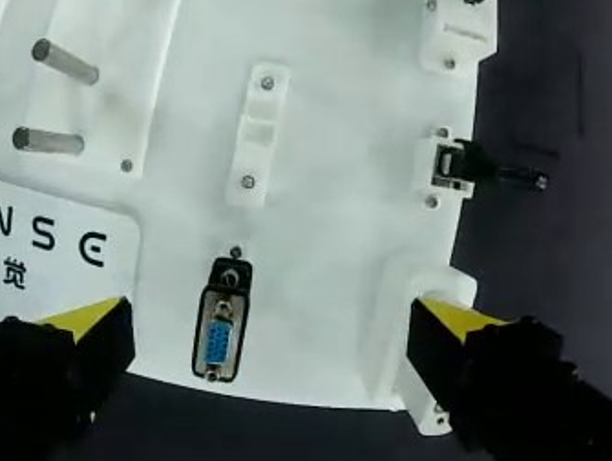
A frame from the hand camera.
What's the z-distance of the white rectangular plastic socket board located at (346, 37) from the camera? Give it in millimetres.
151mm

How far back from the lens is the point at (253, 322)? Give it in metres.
0.166m

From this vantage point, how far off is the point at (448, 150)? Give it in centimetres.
14.5cm

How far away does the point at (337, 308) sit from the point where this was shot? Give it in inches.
6.7in

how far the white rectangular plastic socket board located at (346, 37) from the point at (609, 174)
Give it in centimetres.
18.8cm

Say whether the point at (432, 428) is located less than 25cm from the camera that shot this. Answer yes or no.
Yes

